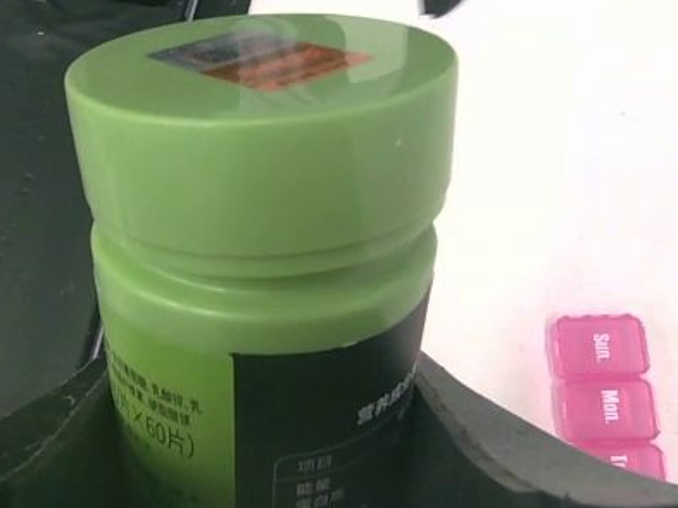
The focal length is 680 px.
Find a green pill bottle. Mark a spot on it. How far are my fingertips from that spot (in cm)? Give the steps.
Where the fingertips would meet: pixel (262, 351), depth ≈ 14.9 cm
Green pill bottle: pixel (264, 154), depth ≈ 6.9 cm
Ahead = object depth - fingertip depth = 6.9 - 14.9 = -8.0 cm
Right of the fingertips ≈ 0.1 cm
Down from the fingertips ≈ -3.0 cm
Straight-line distance = √(ahead² + right² + down²) = √((-8.0)² + 0.1² + (-3.0)²) = 8.5 cm
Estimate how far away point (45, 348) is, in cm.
34.0
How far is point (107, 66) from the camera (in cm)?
8.6
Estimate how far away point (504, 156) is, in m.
0.35
